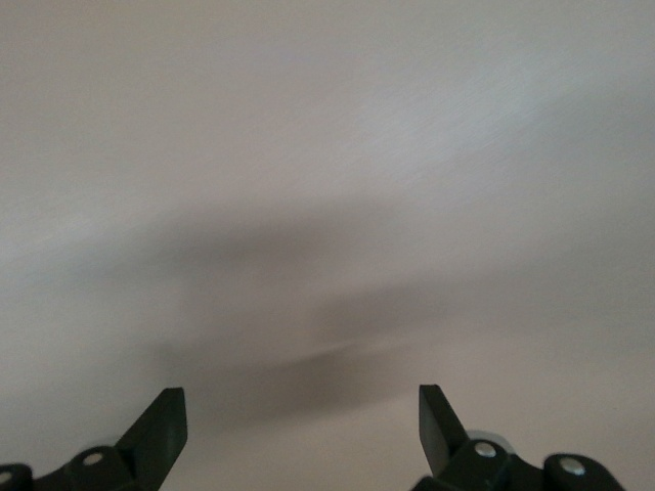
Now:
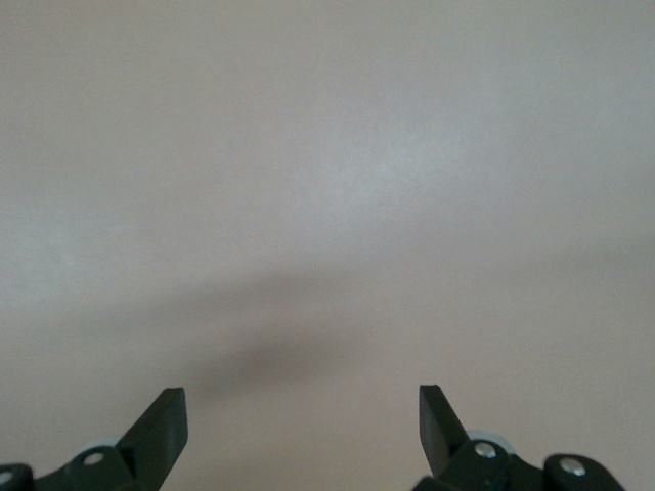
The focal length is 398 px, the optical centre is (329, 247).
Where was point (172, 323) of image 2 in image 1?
[324, 467]
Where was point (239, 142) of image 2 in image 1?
[459, 115]
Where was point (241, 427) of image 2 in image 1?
out of view
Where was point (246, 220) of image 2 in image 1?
[469, 272]
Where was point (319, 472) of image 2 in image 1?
out of view
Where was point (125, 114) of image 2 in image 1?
[220, 63]
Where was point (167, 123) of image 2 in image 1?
[308, 79]
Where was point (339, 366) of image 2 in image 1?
out of view
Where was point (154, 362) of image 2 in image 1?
out of view
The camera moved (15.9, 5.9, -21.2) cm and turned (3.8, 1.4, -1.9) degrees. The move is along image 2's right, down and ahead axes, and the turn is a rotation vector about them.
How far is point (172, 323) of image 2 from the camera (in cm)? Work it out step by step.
Match in image 1: (324, 467)
Lens distortion: small
With the camera's turn undone = (324, 467) rotated by (-3.8, -1.4, 1.9) degrees = (306, 503)
Shift in y = 503 - 323 = 180 px
Pixels from centre = 503 - 247 = 256 px
Depth = (focal length * move down - pixels from centre * move ahead) / shift = (398 * 5.9 - 256 * (-21.2)) / 180 = (2348.2 - (-5427.2)) / 180 = 7775.4 / 180 = 43.2 cm
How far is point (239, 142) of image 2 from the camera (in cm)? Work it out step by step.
Match in image 1: (459, 115)
Lens distortion: small
With the camera's turn undone = (459, 115) rotated by (-3.8, -1.4, 1.9) degrees = (450, 149)
Shift in x = 450 - 239 = 211 px
Pixels from centre = 450 - 329 = 121 px
Depth = (focal length * move right - pixels from centre * move ahead) / shift = (398 * 15.9 - 121 * (-21.2)) / 211 = (6328.2 - (-2565.2)) / 211 = 8893.4 / 211 = 42.1 cm
